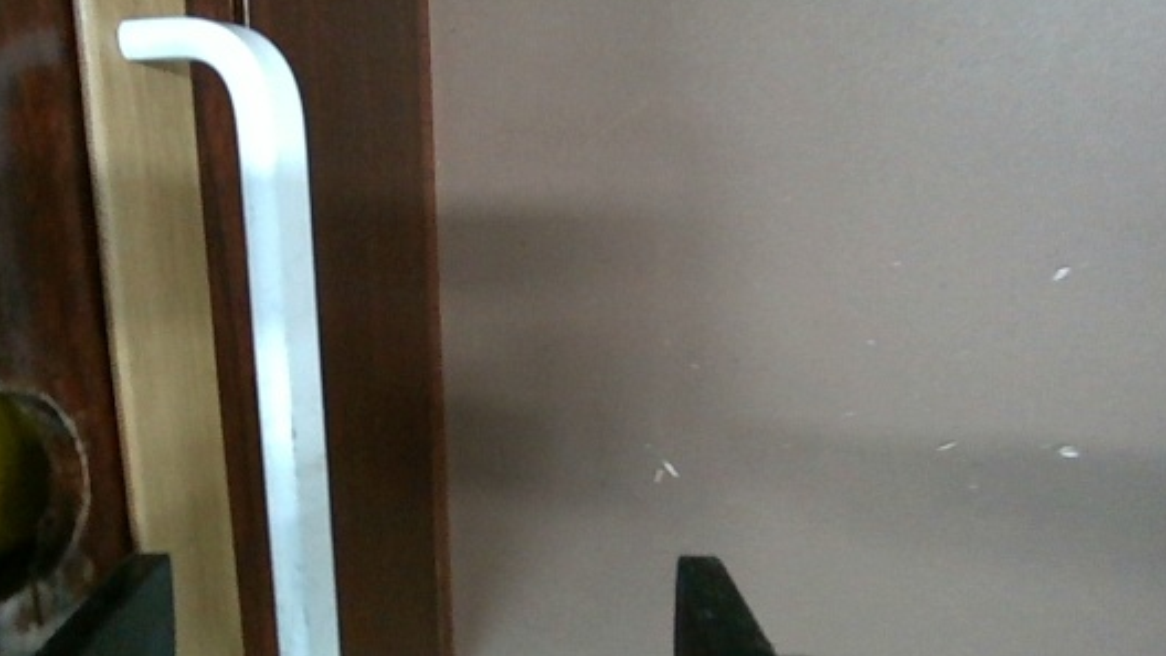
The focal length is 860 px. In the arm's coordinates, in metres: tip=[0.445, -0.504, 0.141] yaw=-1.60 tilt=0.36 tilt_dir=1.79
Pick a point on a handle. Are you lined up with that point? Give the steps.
Handle: at (285, 400)
Going straight down, the gripper lands at: (597, 379)
Gap right in the picture ≈ -0.026 m
Gap up in the picture ≈ 0.038 m (measured in the arm's xy plane; from this camera angle, the point appears below the landing spot)
Picture right, in the arm's axes = (cos(yaw), sin(yaw)) = (cos(-1.60), sin(-1.60)) = (-0.029, -1.000)
Picture up, in the arm's axes = (-sin(yaw), cos(yaw)) = (1.000, -0.029)
Move = gap right · picture right + gap up · picture up = -0.026 · (-0.029, -1.000) + 0.038 · (1.000, -0.029) = (0.039, 0.025) m
Target = tip + move = (0.445, -0.504) + (0.039, 0.025) = (0.484, -0.479) m
Distance to move = √(0.039² + 0.025²) = 0.046 m
Lined up (within 0.02 m)? 0.046 ≥ 0.02, so no
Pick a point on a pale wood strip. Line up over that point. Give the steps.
Pale wood strip: at (153, 292)
Going straight down, the gripper lands at: (597, 379)
Gap right in the picture ≈ -0.056 m
Gap up in the picture ≈ 0.057 m
Picture right, in the arm's axes = (cos(yaw), sin(yaw)) = (cos(-1.60), sin(-1.60)) = (-0.029, -1.000)
Picture up, in the arm's axes = (-sin(yaw), cos(yaw)) = (1.000, -0.029)
Move = gap right · picture right + gap up · picture up = -0.056 · (-0.029, -1.000) + 0.057 · (1.000, -0.029) = (0.059, 0.054) m
Target = tip + move = (0.445, -0.504) + (0.059, 0.054) = (0.504, -0.450) m
Distance to move = √(0.059² + 0.054²) = 0.080 m
Lined up to begin with (within 0.02 m)? 0.080 ≥ 0.02, so no
